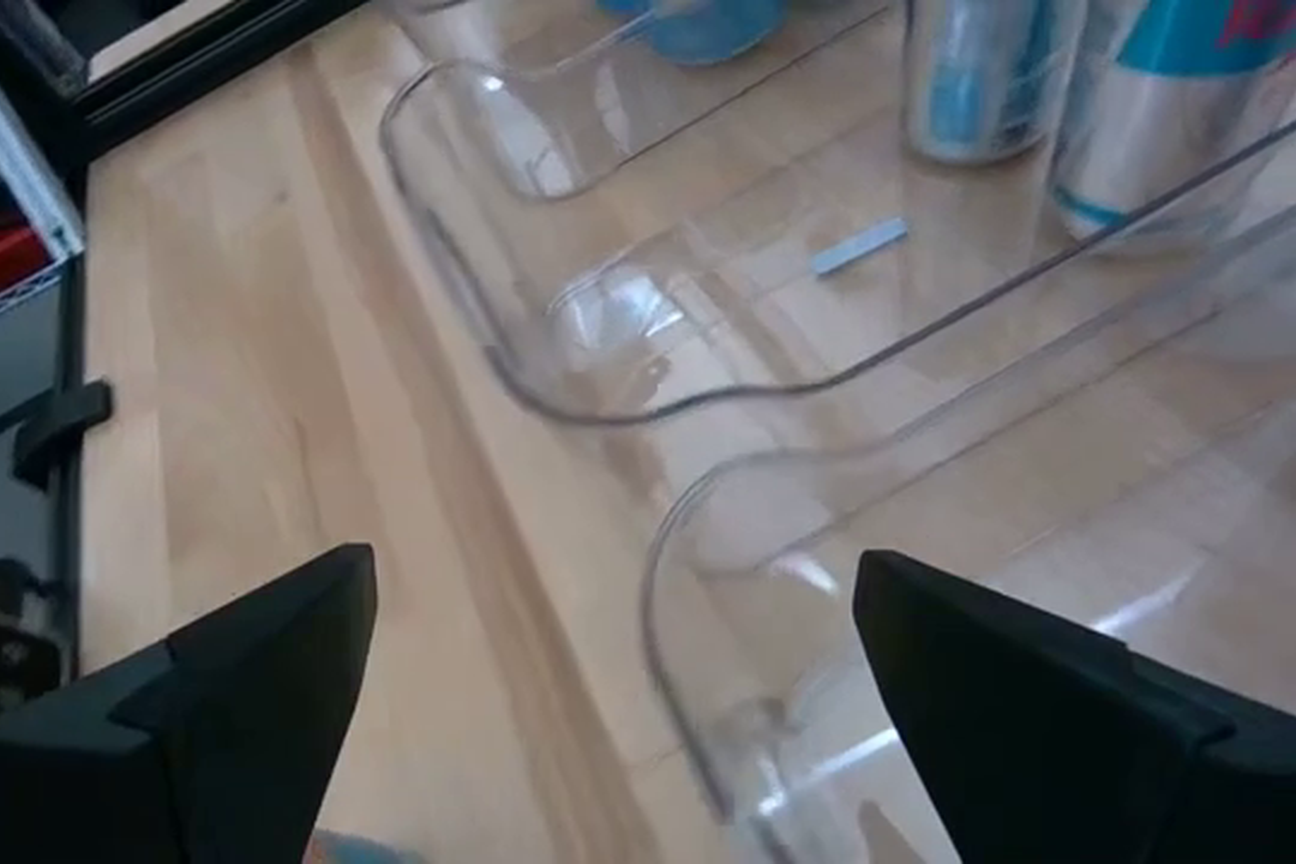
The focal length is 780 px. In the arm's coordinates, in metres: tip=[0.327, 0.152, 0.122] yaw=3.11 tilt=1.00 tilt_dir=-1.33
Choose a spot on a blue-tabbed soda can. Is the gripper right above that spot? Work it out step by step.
Blue-tabbed soda can: at (1191, 63)
Going straight down, the gripper lands at: (775, 745)
Offset right in the picture ≈ 0.137 m
Offset up in the picture ≈ 0.140 m
Picture right, in the arm's axes = (cos(yaw), sin(yaw)) = (cos(3.11), sin(3.11)) = (-1.000, 0.032)
Picture up, in the arm's axes = (-sin(yaw), cos(yaw)) = (-0.032, -1.000)
Move = offset right · picture right + offset up · picture up = 0.137 · (-1.000, 0.032) + 0.140 · (-0.032, -1.000) = (-0.141, -0.136) m
Goal = tip + move = (0.327, 0.152) + (-0.141, -0.136) = (0.186, 0.016) m
Length of the move = √((-0.141)² + (-0.136)²) = 0.196 m
Lined up (within 0.02 m)? 0.196 ≥ 0.02, so no
